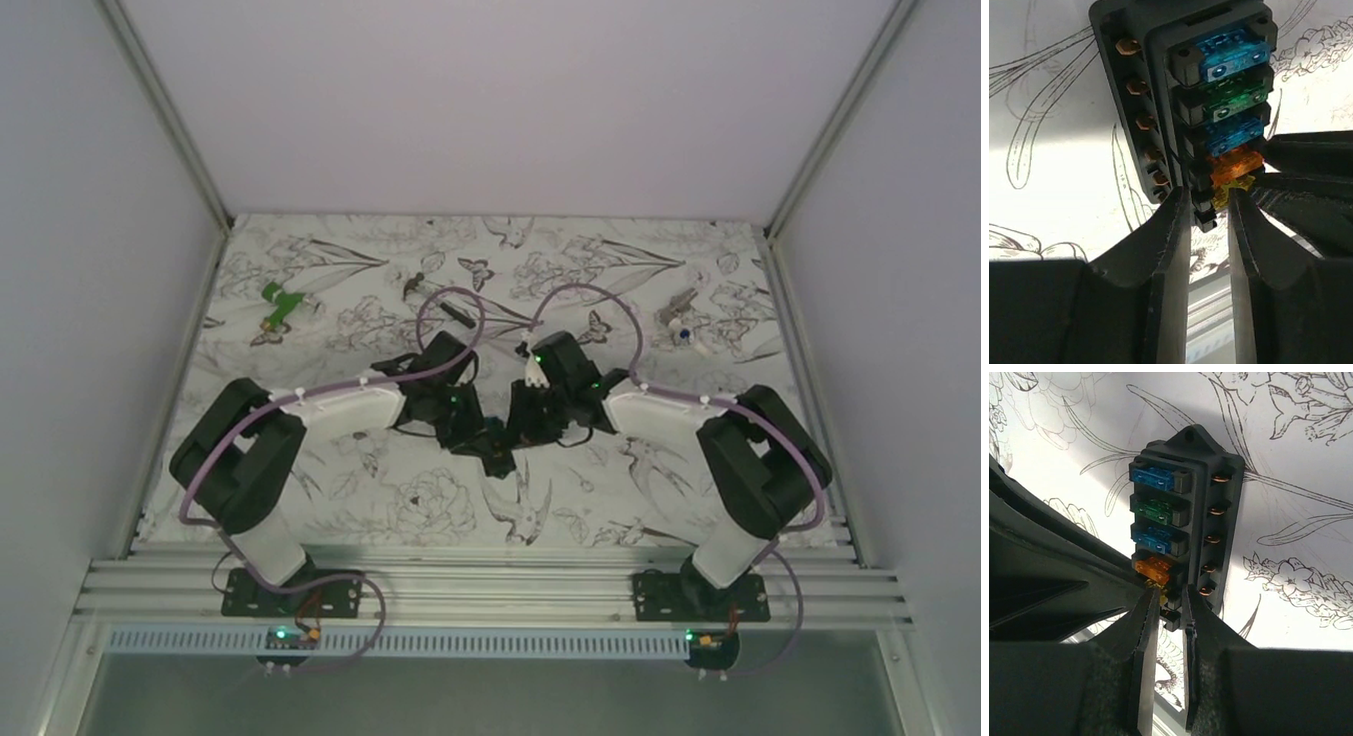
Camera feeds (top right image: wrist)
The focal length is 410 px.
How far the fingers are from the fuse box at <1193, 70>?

2.4 inches.

